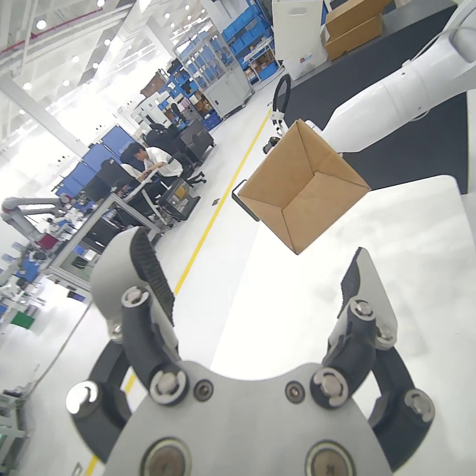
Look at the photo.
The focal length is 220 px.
I need the width of the carton. Measure in millimetres. Format: JSON
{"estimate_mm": 85}
If I'm looking through this camera, how far away is the carton? Measure in millimetres. Format: JSON
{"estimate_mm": 195}
